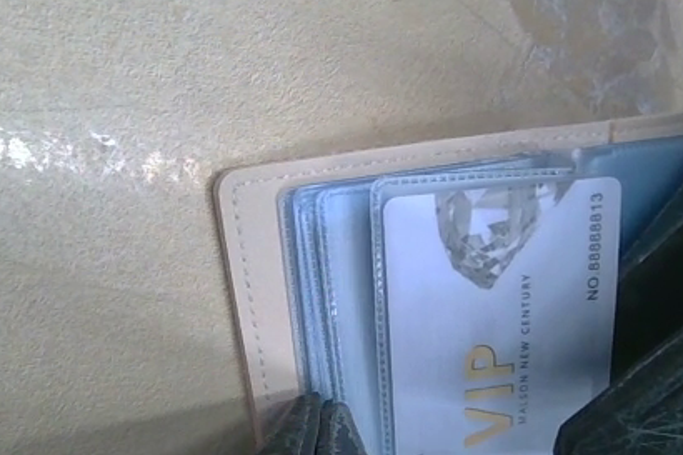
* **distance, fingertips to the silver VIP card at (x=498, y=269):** 2 inches.
